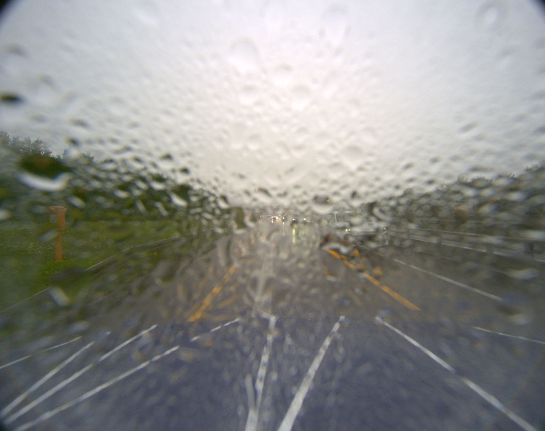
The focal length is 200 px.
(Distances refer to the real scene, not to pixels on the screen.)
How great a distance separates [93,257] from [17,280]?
2.53m

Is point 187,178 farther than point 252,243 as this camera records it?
Yes

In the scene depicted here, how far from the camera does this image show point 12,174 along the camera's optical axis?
83.8 ft

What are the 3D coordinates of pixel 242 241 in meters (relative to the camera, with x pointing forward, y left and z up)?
(12.36, 1.88, -1.62)

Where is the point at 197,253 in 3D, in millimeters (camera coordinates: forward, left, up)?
(9038, 3390, -1737)

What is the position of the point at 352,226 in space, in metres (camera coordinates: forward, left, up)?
(8.31, -3.35, -0.46)

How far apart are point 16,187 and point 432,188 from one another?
73.9 m

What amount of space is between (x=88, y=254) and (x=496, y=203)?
3774cm

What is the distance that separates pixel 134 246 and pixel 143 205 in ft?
119

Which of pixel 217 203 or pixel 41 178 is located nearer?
pixel 41 178

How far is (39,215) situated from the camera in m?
27.4

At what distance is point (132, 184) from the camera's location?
139ft

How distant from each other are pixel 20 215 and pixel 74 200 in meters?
6.16

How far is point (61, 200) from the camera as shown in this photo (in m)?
29.6

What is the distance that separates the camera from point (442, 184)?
45.6 metres

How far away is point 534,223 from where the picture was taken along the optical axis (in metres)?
9.64

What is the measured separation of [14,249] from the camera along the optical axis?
8006 mm

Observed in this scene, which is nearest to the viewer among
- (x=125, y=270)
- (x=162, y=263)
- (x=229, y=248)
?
(x=125, y=270)

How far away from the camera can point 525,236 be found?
1003 centimetres

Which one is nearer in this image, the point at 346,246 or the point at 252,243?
the point at 346,246

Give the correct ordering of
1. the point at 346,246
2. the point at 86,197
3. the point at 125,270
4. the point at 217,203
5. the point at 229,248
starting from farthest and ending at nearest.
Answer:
the point at 217,203 > the point at 86,197 > the point at 229,248 > the point at 346,246 > the point at 125,270

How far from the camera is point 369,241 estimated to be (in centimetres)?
773

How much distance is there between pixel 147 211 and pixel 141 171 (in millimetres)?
9655
